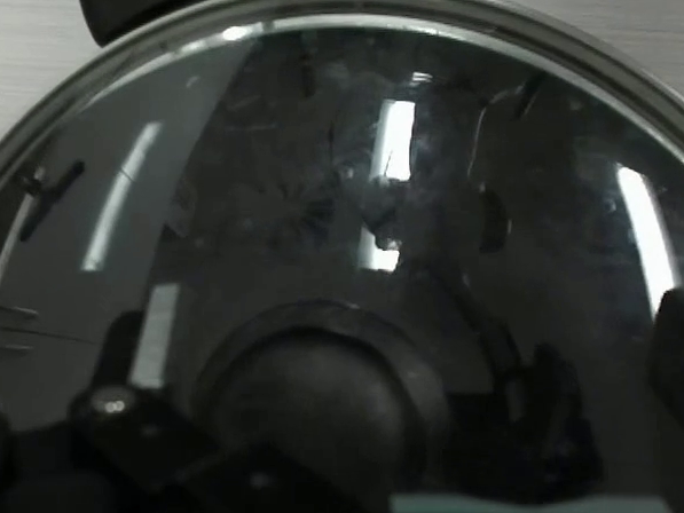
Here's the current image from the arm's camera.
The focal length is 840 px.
1. Which is the more distant of pixel [439, 173] and pixel [42, 56]? Tell me briefly.
Pixel [42, 56].
2. Need to know if pixel [183, 478] is further from the camera than pixel [474, 186].
No
3. Could you estimate how far pixel [591, 230] is from the camera (m)? Answer in a sentence.
It's roughly 0.201 m from the lens.
4. Give me the depth of pixel [376, 443]. I need it in m. Tell me briefly.
Maybe 0.174 m.
